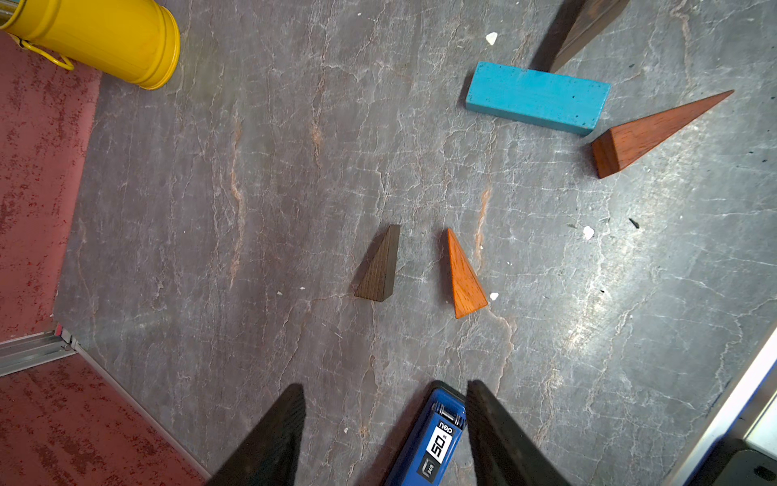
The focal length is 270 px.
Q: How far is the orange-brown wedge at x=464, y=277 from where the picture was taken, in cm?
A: 20.0 cm.
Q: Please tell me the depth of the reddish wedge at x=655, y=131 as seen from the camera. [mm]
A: 162 mm.
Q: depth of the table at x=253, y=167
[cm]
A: 29.3 cm.
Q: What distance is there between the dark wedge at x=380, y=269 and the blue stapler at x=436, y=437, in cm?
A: 12.4 cm.
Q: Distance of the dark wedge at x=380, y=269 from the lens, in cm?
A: 22.1 cm.
